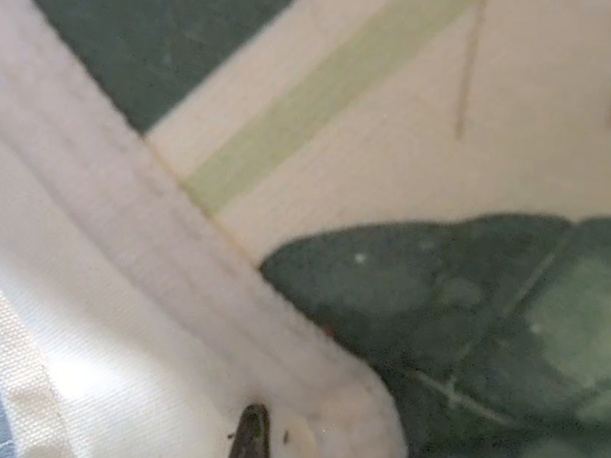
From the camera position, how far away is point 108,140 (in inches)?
2.32

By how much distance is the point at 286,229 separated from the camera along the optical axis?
0.066 m

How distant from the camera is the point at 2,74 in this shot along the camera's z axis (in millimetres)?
57

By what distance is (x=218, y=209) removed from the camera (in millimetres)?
64

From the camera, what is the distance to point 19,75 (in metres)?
0.056

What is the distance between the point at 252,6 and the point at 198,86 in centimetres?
1.1

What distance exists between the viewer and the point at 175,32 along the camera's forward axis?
0.055 meters

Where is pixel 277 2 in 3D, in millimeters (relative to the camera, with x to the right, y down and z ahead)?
(-3, -24, 53)

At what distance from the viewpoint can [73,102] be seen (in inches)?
2.25

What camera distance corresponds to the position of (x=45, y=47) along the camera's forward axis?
5.5 centimetres

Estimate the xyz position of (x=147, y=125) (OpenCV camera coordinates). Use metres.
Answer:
(-0.019, -0.012, 0.058)

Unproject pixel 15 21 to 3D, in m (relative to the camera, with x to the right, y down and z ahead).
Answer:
(-0.034, -0.023, 0.054)

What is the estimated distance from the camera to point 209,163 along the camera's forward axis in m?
0.060
